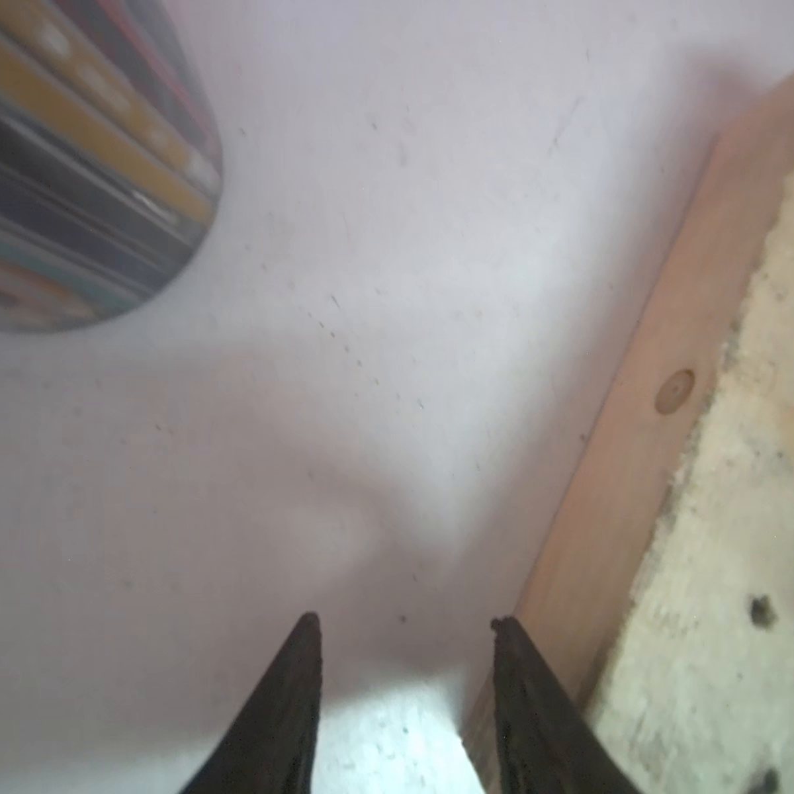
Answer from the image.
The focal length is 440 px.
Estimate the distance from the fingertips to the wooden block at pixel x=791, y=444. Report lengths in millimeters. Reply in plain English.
The straight-line distance between the gripper tips and the wooden block at pixel x=791, y=444 is 99 millimeters.
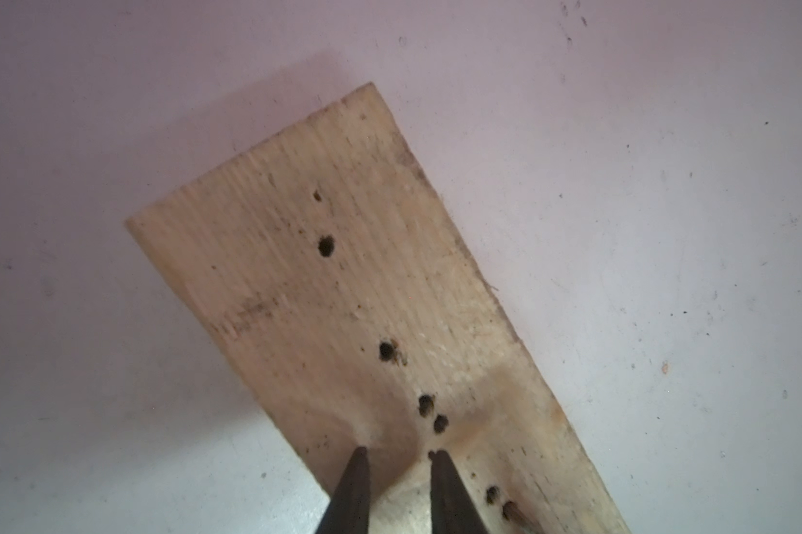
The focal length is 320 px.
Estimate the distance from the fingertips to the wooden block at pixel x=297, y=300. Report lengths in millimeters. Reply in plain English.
The straight-line distance between the gripper tips and the wooden block at pixel x=297, y=300 is 55 millimeters.
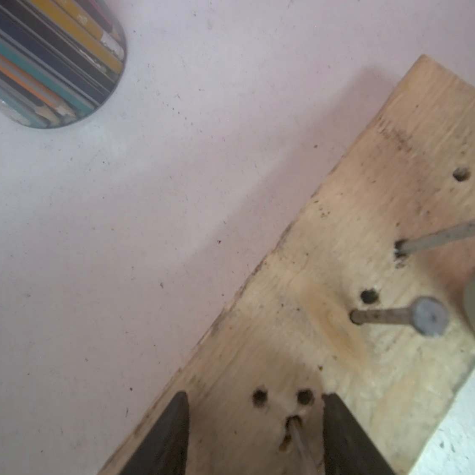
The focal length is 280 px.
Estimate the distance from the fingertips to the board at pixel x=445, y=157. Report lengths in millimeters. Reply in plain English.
The straight-line distance between the gripper tips and the board at pixel x=445, y=157 is 116 millimeters.
